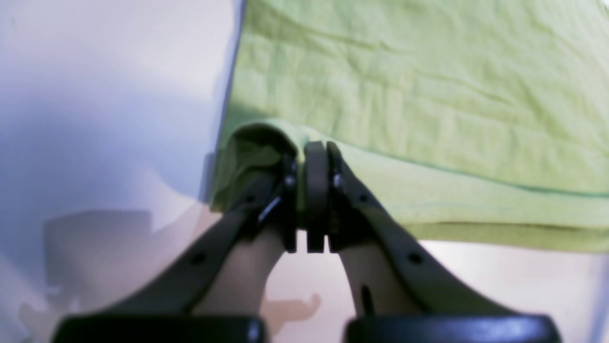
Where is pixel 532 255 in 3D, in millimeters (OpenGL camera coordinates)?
(186, -68, -214)

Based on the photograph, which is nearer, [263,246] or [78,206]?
[263,246]

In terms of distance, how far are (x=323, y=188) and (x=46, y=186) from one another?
156mm

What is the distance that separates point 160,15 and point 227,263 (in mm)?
158

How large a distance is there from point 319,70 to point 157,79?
10.0 cm

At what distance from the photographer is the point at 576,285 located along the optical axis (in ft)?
0.721

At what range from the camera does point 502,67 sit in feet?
0.679

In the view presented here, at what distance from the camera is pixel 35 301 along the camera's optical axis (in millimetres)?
139

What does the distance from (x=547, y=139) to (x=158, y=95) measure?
0.972 ft

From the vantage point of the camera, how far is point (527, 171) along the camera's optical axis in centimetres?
21.4

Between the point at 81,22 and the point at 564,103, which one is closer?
the point at 81,22

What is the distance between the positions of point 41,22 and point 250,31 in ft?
0.369

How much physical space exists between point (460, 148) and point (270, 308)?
18.2 cm

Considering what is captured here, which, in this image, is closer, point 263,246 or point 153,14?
point 263,246

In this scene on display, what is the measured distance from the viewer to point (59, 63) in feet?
0.457

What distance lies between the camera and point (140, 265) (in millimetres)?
150

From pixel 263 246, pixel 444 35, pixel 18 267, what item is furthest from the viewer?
pixel 444 35

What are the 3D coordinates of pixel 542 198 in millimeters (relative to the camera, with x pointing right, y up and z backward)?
(196, -20, -215)

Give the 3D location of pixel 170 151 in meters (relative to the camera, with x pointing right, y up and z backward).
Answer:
(-0.082, 0.014, -0.152)

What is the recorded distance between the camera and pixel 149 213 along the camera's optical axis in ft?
0.494

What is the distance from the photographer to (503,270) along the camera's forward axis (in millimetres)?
207

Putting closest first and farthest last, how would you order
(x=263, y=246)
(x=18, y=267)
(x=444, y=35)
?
(x=263, y=246)
(x=18, y=267)
(x=444, y=35)

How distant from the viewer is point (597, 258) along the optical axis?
22.5 cm
